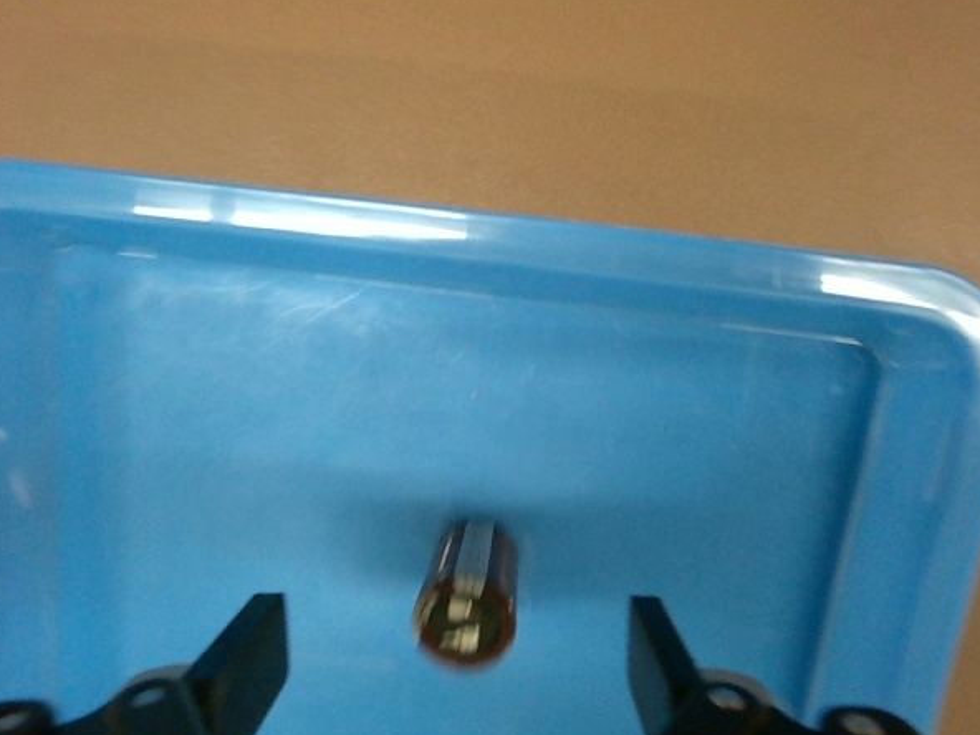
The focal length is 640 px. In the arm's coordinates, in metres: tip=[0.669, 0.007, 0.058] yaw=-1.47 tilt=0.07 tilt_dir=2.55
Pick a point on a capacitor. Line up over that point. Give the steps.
Capacitor: pixel (467, 595)
Spot straight below the gripper: (461, 612)
Error right in the image ~ 0.001 m
Error up in the image ~ 0.005 m
Image right, in the arm's axes = (cos(yaw), sin(yaw)) = (cos(-1.47), sin(-1.47)) = (0.101, -0.995)
Image up, in the arm's axes = (-sin(yaw), cos(yaw)) = (0.995, 0.101)
Move = error right * image right + error up * image up = 0.001 * (0.101, -0.995) + 0.005 * (0.995, 0.101) = (0.005, 0.000) m
New position = tip + move = (0.669, 0.007) + (0.005, 0.000) = (0.674, 0.007) m
Length of the move = sqrt(0.005**2 + 0.000**2) = 0.005 m
Already lined up (within 0.02 m)? 0.005 < 0.02, so yes
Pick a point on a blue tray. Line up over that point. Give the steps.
Blue tray: pixel (707, 421)
Spot straight below the gripper: (461, 612)
Error right in the image ~ 0.079 m
Error up in the image ~ 0.044 m
Image right, in the arm's axes = (cos(yaw), sin(yaw)) = (cos(-1.47), sin(-1.47)) = (0.101, -0.995)
Image up, in the arm's axes = (-sin(yaw), cos(yaw)) = (0.995, 0.101)
Move = error right * image right + error up * image up = 0.079 * (0.101, -0.995) + 0.044 * (0.995, 0.101) = (0.052, -0.074) m
New position = tip + move = (0.669, 0.007) + (0.052, -0.074) = (0.721, -0.067) m
Length of the move = sqrt(0.052**2 + (-0.074)**2) = 0.090 m
Already lined up (within 0.02 m)? 0.090 >= 0.02, so no
